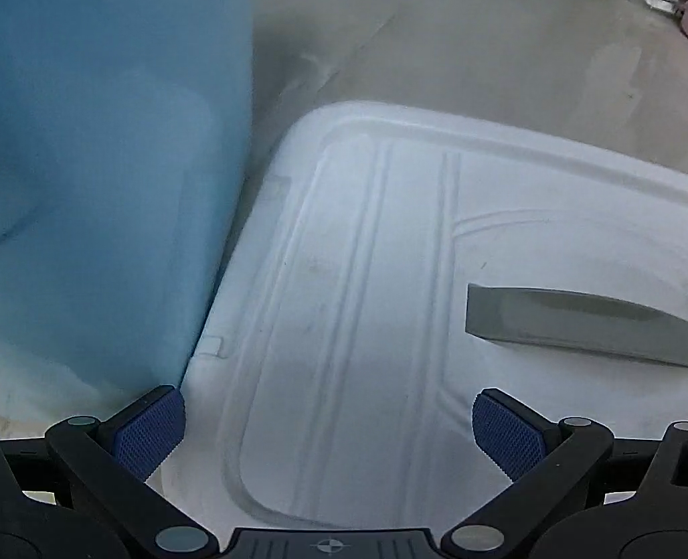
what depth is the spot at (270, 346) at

About 0.180 m.

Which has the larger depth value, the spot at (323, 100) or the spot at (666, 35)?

My answer is the spot at (666, 35).

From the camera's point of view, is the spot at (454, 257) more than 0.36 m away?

No

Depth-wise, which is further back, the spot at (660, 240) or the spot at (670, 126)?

It would be the spot at (670, 126).

